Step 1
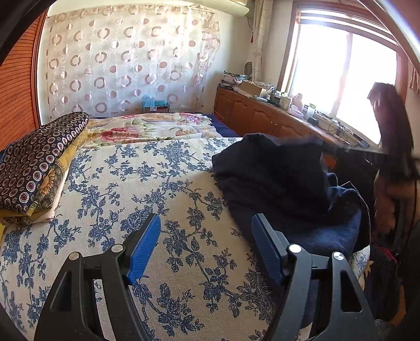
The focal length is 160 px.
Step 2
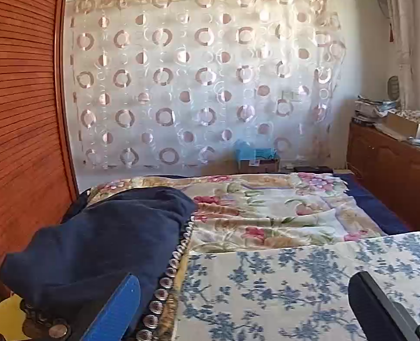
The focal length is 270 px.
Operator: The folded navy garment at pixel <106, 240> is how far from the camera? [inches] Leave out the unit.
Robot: 11.3
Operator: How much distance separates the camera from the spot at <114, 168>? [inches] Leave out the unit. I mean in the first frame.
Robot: 10.2
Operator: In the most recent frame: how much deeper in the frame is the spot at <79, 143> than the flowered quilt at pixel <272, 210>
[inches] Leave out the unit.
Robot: 35.0
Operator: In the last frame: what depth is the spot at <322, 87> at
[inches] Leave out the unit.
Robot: 77.3
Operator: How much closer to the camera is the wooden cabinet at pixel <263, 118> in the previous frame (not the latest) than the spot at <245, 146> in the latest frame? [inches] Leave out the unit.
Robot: 22.9
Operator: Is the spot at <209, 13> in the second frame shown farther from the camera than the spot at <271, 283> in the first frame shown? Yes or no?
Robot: Yes
